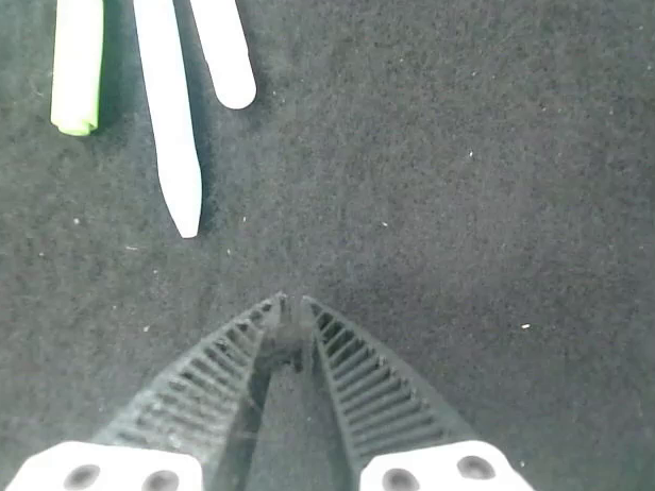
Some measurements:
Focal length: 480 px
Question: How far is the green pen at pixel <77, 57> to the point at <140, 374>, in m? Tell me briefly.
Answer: Close to 0.092 m.

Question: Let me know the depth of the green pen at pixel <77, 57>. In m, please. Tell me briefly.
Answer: 0.136 m.

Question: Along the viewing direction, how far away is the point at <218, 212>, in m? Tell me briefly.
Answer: Looks like 0.140 m.

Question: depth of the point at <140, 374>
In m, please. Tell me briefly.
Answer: Roughly 0.139 m from the viewpoint.

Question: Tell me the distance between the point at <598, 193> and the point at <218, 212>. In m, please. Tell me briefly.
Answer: roughly 0.107 m

